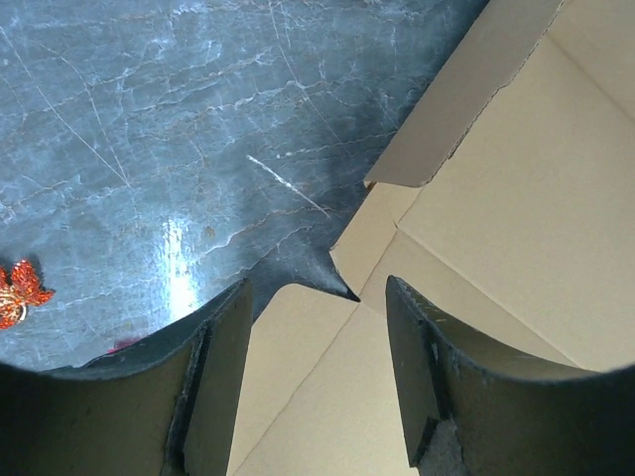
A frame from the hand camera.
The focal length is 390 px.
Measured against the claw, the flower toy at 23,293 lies left.
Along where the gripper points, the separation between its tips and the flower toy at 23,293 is 4.0 cm.
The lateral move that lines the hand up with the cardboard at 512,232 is 14.5 cm to the right.
